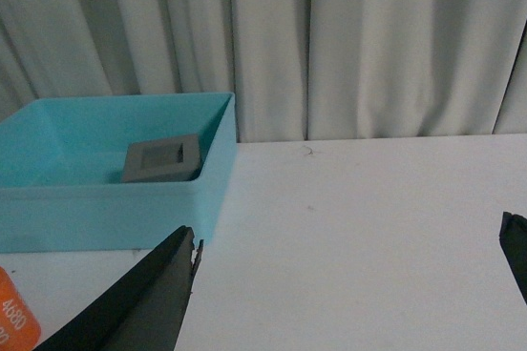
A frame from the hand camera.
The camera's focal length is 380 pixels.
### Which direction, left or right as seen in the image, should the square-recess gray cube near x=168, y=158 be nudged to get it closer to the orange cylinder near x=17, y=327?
left

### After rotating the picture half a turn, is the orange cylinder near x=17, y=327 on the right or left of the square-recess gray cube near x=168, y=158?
right

